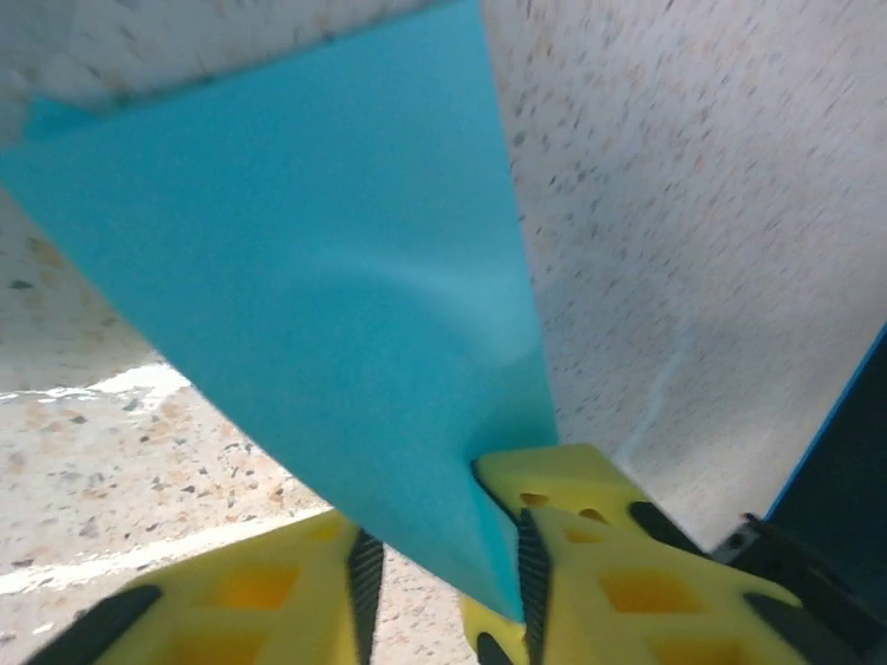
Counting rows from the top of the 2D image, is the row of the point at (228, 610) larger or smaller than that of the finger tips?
larger
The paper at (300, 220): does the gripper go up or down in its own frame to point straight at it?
up
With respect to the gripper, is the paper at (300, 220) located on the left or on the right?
left
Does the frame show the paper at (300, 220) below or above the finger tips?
above
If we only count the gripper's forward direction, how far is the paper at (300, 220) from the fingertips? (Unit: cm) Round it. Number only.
3
